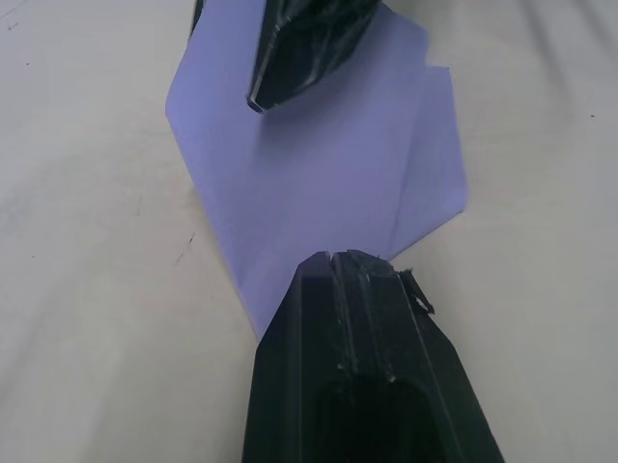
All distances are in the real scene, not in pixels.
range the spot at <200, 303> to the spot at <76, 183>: 78 millimeters
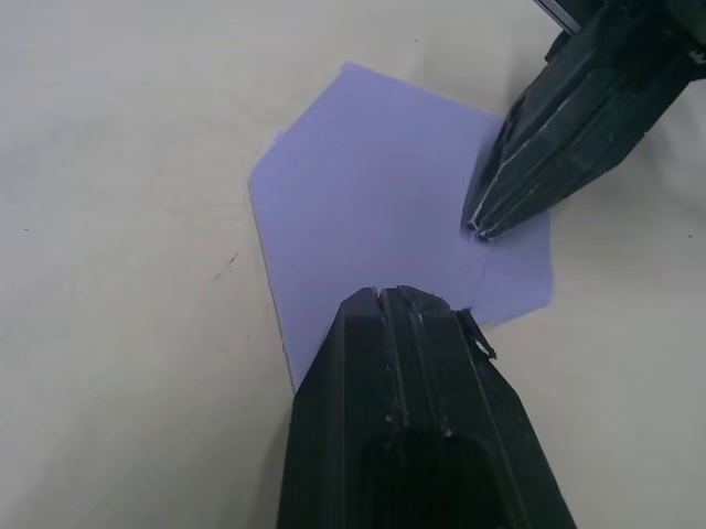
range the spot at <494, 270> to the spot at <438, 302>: 33 millimeters
